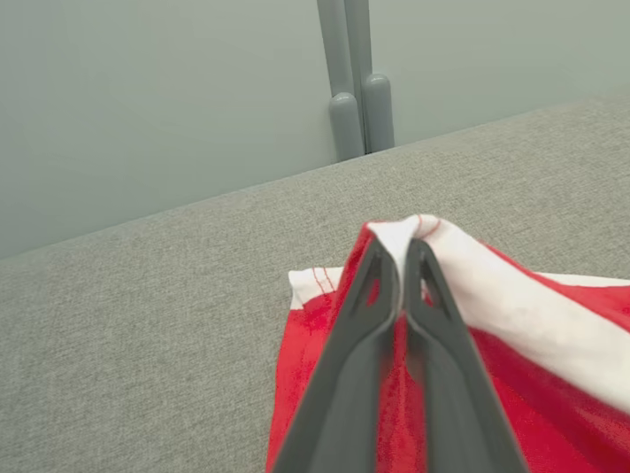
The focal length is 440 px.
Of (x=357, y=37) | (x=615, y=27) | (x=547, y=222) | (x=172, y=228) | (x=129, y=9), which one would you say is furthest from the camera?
(x=615, y=27)

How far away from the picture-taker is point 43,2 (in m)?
0.409

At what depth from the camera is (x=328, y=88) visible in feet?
1.815

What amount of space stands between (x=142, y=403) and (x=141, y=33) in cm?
38.5

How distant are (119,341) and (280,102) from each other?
398 mm

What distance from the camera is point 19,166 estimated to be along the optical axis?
509mm

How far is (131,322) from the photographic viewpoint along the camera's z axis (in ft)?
0.734

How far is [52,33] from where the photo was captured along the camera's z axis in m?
0.428

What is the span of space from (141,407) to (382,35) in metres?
0.497

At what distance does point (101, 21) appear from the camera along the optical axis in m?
0.434

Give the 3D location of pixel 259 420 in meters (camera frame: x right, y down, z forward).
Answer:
(-0.021, 0.073, 0.179)

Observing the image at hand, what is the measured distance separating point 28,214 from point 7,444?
42.5 cm

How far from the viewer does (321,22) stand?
0.494 metres

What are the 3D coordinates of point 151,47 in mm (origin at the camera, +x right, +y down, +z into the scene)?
(-163, -192, 462)

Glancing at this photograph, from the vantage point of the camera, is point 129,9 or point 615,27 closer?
point 129,9

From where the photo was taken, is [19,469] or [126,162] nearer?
[19,469]

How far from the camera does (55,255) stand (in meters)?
0.274

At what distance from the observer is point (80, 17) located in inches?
16.78

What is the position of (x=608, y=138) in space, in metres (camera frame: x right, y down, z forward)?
(0.198, -0.067, 0.264)

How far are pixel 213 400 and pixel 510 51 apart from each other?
639mm

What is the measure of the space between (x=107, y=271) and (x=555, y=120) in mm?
307

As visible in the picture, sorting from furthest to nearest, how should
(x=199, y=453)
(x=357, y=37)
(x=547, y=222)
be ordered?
(x=357, y=37), (x=547, y=222), (x=199, y=453)

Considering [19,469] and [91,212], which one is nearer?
[19,469]
